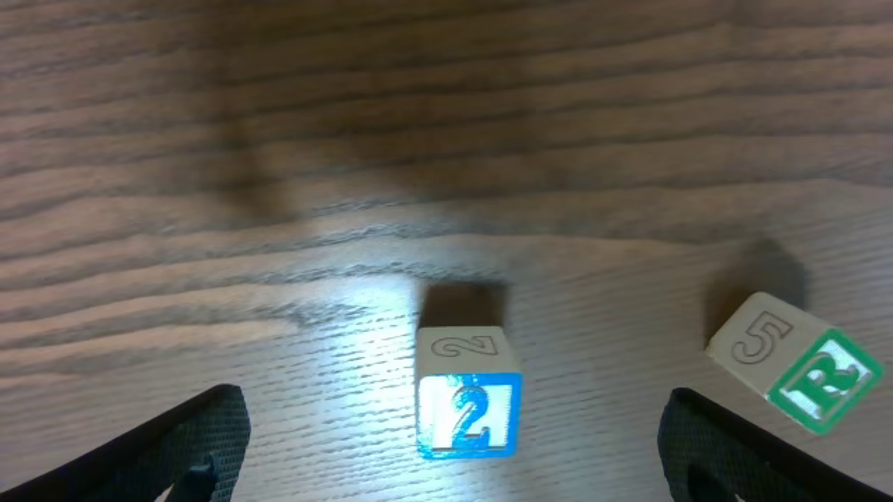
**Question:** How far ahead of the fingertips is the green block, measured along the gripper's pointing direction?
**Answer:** 0.038 metres.

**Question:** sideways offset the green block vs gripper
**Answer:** 0.120 metres to the right.

